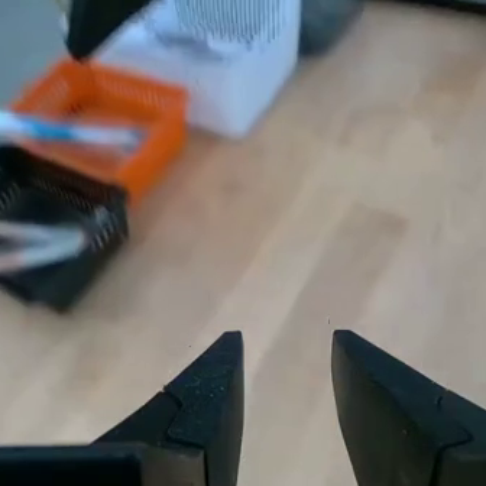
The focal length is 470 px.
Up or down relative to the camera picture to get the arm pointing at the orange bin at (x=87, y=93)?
up
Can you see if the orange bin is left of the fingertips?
yes
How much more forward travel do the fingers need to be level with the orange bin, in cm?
40.8 centimeters
